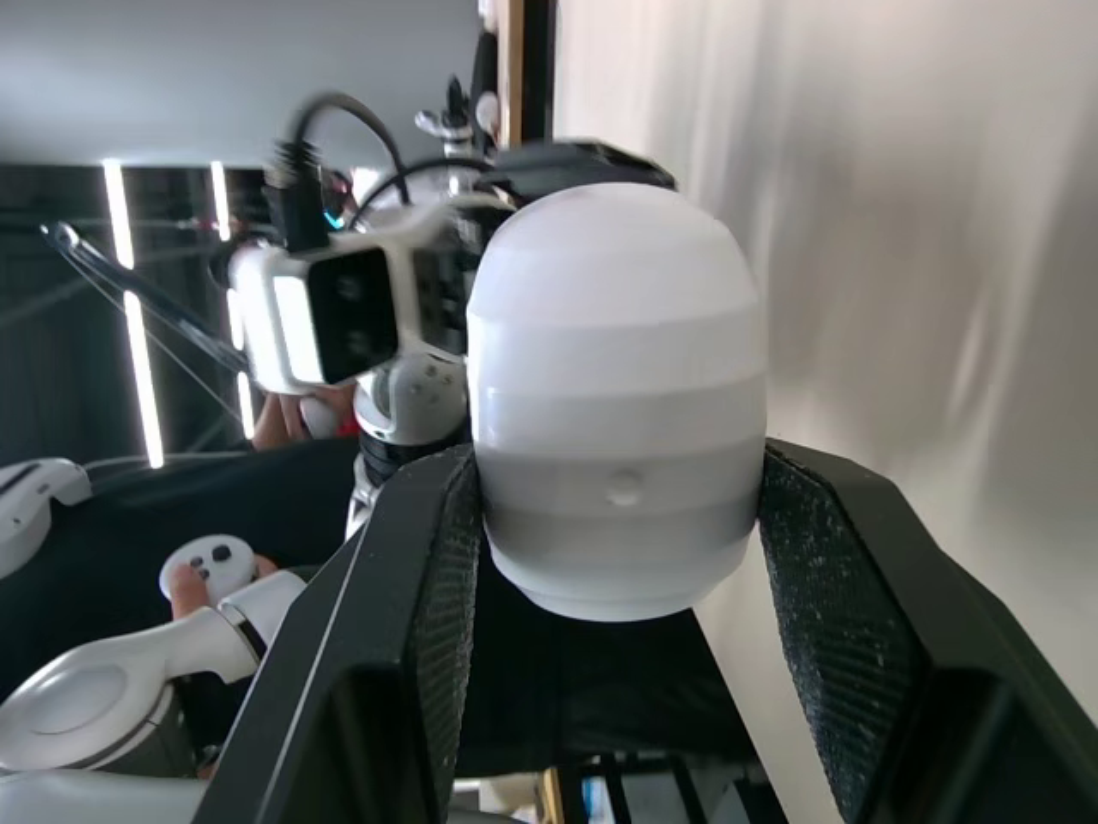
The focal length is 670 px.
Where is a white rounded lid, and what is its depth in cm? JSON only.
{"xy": [616, 393], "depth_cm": 8.3}
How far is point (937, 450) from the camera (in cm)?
14.3
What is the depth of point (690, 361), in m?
0.084
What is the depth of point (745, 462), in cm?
8.9
